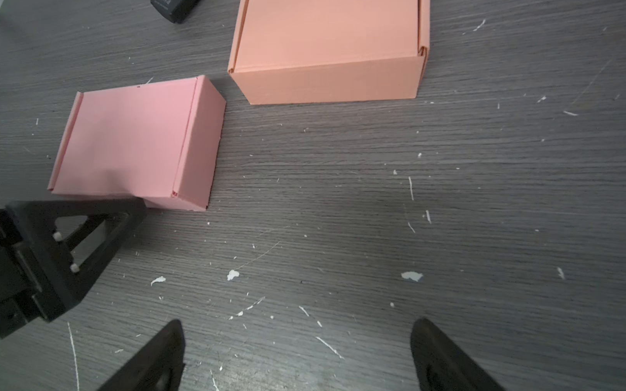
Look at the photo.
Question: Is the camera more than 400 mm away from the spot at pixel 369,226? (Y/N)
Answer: N

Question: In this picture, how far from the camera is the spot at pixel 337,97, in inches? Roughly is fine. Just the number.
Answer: 9

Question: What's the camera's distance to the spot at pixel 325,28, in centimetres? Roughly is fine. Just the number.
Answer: 19

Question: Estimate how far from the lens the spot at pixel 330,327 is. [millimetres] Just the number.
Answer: 186

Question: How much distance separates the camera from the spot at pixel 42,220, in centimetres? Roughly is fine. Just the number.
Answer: 15

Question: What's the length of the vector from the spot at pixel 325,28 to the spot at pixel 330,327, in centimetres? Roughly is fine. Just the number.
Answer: 21

